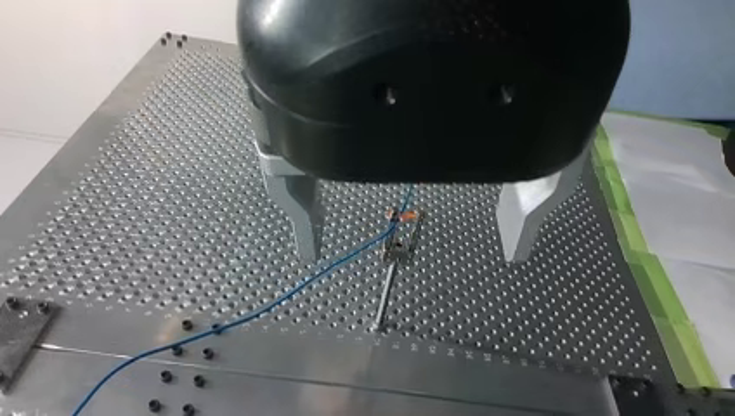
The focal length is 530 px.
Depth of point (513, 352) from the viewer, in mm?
about 577 millimeters
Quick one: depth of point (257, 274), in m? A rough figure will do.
about 0.61 meters
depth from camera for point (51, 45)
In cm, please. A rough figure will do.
about 157 centimeters
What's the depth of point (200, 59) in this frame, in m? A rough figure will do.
about 0.97 meters
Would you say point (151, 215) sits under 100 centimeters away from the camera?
yes
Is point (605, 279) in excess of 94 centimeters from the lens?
no
